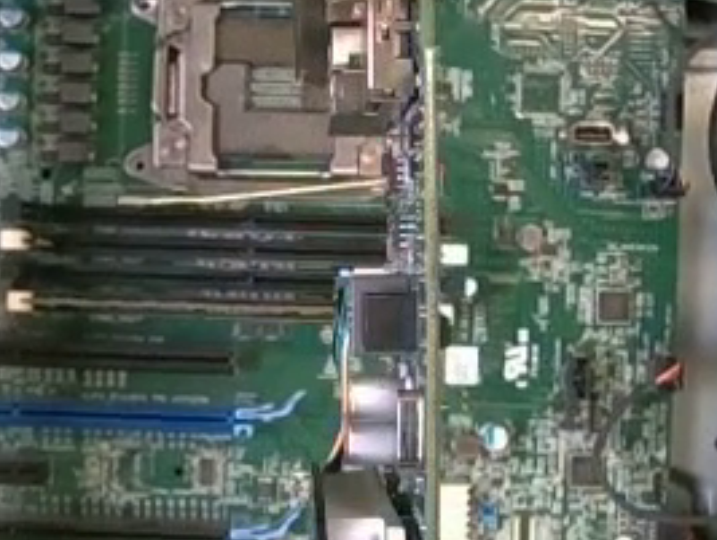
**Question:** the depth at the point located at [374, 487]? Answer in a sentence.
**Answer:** In camera coordinates, the point located at [374, 487] has a depth of 15.1cm.

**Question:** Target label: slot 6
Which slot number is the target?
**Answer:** The target is slot 6.

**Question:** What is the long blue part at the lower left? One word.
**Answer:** Slot

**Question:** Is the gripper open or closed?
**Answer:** I can't tell, because the gripper's jaws aren't clearly visible.

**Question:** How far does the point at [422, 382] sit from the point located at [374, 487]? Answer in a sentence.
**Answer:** The 3D distance between the point located at [374, 487] and the point at [422, 382] comes to 1.7cm.

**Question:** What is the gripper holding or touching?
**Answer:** No gripper can be clearly made out, so I can't tell whether it is holding or touching anything.

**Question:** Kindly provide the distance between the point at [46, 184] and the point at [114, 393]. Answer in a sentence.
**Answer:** Going straight from the point at [46, 184] to the point at [114, 393] covers 7.6cm.

